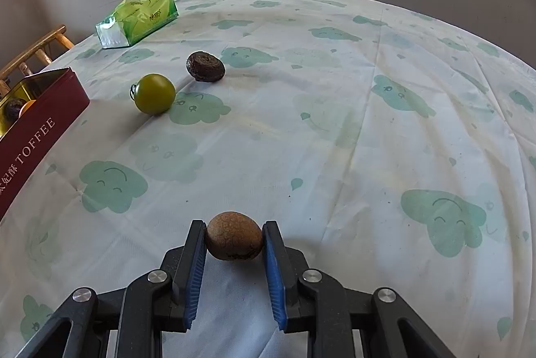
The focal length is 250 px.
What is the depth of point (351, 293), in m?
0.073
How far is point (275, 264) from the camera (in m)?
0.087
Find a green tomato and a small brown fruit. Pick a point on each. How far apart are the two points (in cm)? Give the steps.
Green tomato: pixel (154, 93), depth ≈ 19.7 cm
Small brown fruit: pixel (234, 235), depth ≈ 10.7 cm
Difference in the image plane ≈ 11.2 cm
Depth difference = 19.7 − 10.7 = 9.0 cm
Straight-line distance = √(difference in the image plane² + depth difference²) = √(11.2² + 9.0²) = 14.4 cm
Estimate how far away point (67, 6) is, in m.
1.429
